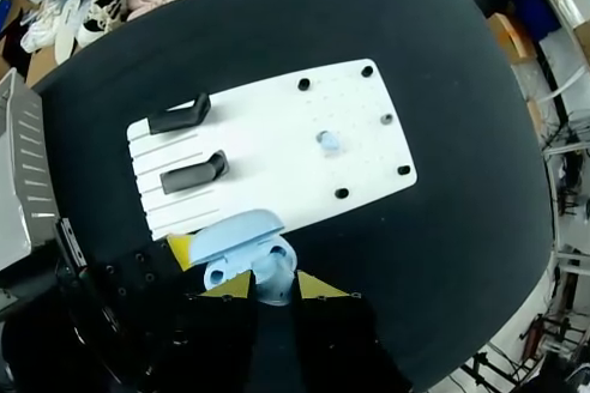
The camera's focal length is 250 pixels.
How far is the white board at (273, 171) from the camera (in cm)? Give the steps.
Actual size: about 16.1 cm
Edge pixels: (247, 83), (292, 230)
Size in pixels = sqrt((292 - 247)^2 + (230 - 83)^2) = 154 px
Depth = focal length * actual size / size in pixels = 250 * 16.1 / 154 = 26.1 cm
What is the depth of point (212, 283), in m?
0.114
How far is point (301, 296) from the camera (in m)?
0.088
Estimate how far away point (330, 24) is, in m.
0.279
